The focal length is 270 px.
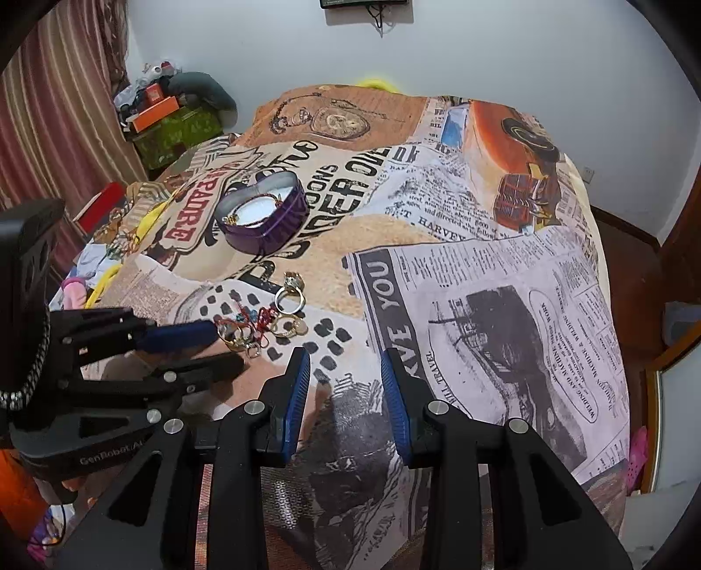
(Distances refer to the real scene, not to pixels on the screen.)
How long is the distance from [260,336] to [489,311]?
17.3cm

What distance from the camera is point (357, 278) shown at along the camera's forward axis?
0.199 meters

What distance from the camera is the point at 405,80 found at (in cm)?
99.5

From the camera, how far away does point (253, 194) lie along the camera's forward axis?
28.7 centimetres

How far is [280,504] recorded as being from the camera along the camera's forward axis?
9.0 cm

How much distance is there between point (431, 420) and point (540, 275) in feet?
0.726

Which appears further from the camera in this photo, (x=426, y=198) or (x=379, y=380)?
(x=426, y=198)

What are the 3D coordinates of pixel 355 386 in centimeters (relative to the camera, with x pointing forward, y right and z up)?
(14.6, 0.8, -5.4)

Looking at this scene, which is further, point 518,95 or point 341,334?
point 518,95

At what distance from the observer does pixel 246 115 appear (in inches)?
54.64

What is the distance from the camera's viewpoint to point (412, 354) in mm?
163

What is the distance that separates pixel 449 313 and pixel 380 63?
1.352 m

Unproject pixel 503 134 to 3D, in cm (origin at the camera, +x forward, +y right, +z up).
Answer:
(44.5, 35.6, 34.1)

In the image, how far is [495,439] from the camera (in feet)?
0.204

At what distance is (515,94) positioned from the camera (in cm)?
82.4

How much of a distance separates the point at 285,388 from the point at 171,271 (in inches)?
10.06

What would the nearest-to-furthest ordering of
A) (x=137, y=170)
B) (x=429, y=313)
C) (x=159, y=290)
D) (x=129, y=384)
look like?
(x=129, y=384)
(x=429, y=313)
(x=159, y=290)
(x=137, y=170)

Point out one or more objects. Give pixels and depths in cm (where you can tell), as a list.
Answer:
- bedspread (482, 307): 19.6 cm
- striped curtain (53, 110)
